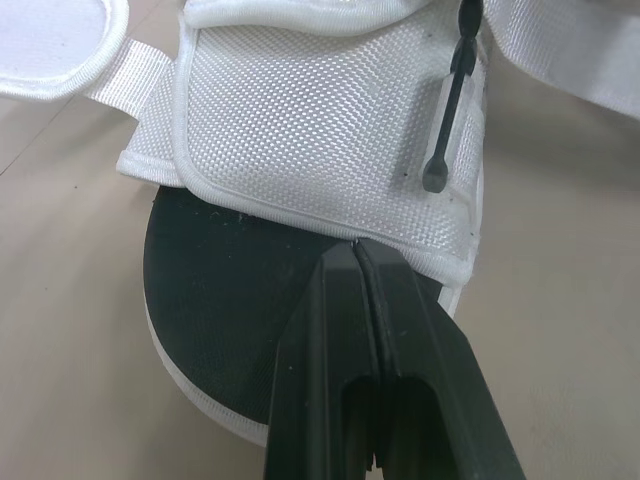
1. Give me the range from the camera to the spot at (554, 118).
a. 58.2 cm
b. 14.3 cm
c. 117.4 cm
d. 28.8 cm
b. 14.3 cm
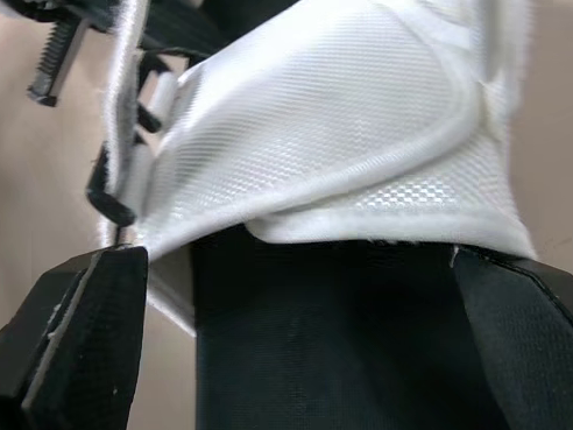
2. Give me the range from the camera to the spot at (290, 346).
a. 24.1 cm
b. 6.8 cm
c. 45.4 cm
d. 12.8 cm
d. 12.8 cm
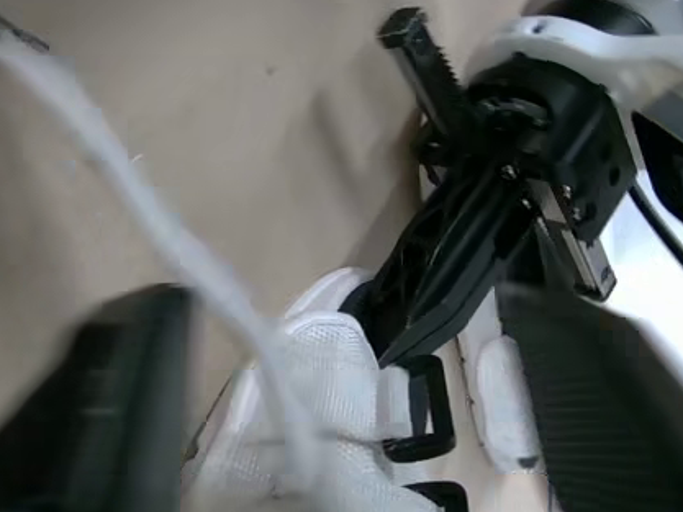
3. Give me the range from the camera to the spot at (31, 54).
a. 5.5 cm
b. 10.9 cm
b. 10.9 cm
